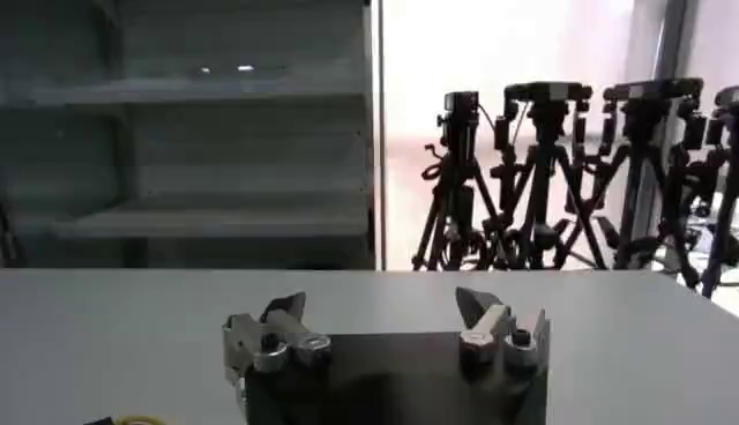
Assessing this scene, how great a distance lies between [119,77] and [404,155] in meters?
1.039

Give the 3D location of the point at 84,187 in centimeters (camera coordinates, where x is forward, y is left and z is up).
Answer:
(119.6, 91.5, 10.2)

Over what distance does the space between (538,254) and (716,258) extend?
50.6 centimetres

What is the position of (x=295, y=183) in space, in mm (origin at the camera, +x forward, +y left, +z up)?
(1365, 282, 131)

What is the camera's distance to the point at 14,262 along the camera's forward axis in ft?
3.267

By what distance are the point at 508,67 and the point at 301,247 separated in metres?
0.993

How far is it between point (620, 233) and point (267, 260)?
3.842ft

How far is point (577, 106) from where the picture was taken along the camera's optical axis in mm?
1149

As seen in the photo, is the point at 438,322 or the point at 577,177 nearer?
the point at 438,322

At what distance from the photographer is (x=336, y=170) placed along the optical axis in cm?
134.6

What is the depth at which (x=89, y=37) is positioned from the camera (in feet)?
4.001

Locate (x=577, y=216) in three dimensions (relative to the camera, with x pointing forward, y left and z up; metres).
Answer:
(1.165, -0.624, 0.010)

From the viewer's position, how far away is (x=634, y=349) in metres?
0.347

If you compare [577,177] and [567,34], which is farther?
[567,34]

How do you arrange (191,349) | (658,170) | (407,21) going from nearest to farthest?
(191,349) < (658,170) < (407,21)

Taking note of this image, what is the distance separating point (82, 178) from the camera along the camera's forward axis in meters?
1.187

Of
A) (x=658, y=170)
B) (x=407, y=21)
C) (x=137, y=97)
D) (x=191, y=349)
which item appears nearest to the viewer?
(x=191, y=349)

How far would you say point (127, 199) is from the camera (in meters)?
1.369

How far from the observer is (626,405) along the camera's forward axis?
0.281m

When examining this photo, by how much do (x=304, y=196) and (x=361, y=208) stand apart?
0.870ft

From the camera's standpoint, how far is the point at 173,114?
1.337 meters

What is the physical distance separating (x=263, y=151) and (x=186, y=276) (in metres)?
0.880
